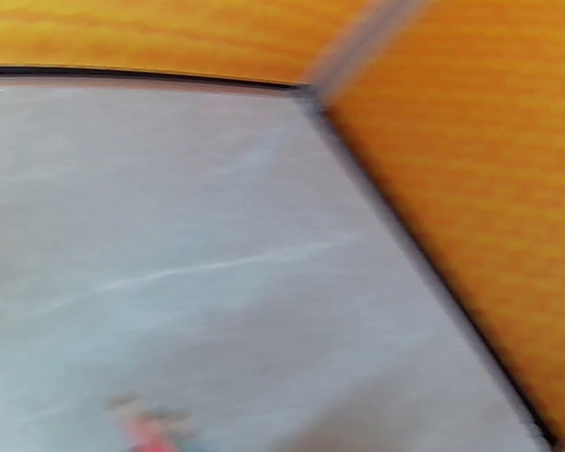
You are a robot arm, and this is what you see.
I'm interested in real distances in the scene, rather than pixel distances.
Q1. Now find how far the spot at pixel x=26, y=52 is from the spot at pixel x=124, y=83. Tell me briefly.
A1. Roughly 5.2 inches.

Q2. Work out how far the spot at pixel x=377, y=181 is from the camera's viewpoint. Tell me briefly.
A2. Approximately 32.1 inches.

Q3. Can you tell me which is farther away, the spot at pixel x=484, y=249 or the spot at pixel x=26, y=52? Answer in a sentence.
A3. The spot at pixel x=484, y=249 is more distant.

Q4. Please tell me the depth of the spot at pixel x=140, y=140 as seen from the camera. Answer in a sentence.
A4. Its depth is about 20.3 inches.

Q5. Distance between the spot at pixel x=140, y=140 and the spot at pixel x=557, y=195 please
Tell me briefly.
A5. About 21.8 inches apart.

